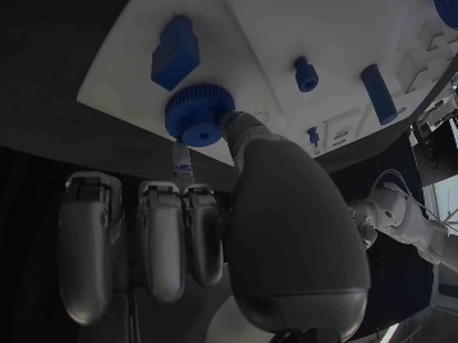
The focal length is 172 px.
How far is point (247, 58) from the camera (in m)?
0.104
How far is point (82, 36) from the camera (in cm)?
6.8
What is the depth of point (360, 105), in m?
0.180
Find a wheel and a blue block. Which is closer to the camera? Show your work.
Wheel: pixel (200, 112), depth ≈ 12.2 cm
Blue block: pixel (174, 52), depth ≈ 6.4 cm
Depths: 6.4 < 12.2
Closer to the camera: blue block
